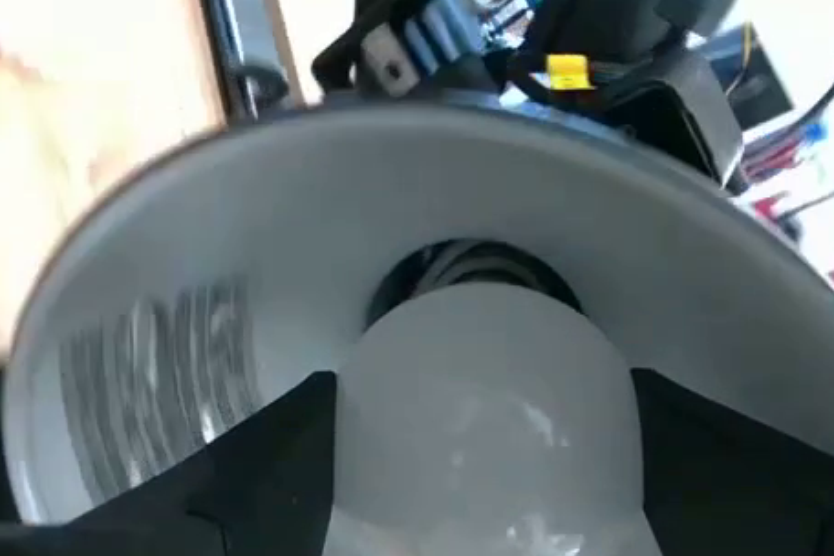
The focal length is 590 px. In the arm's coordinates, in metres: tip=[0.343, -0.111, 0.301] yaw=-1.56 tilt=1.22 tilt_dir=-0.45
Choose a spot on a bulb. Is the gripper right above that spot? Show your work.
Bulb: pixel (483, 445)
Going straight down, the gripper lands at: (487, 395)
Error right in the image: about -0.010 m
Error up in the image: about -0.015 m
Image right, in the arm's axes = (cos(yaw), sin(yaw)) = (cos(-1.56), sin(-1.56)) = (0.011, -1.000)
Image up, in the arm's axes = (-sin(yaw), cos(yaw)) = (1.000, 0.011)
Move = error right * image right + error up * image up = -0.010 * (0.011, -1.000) + (-0.015) * (1.000, 0.011) = (-0.015, 0.010) m
Goal = tip + move = (0.343, -0.111) + (-0.015, 0.010) = (0.328, -0.101) m
Length of the move = sqrt((-0.015)^2 + 0.010^2) = 0.018 m
Lined up (within 0.02 m)? 0.018 < 0.02, so yes
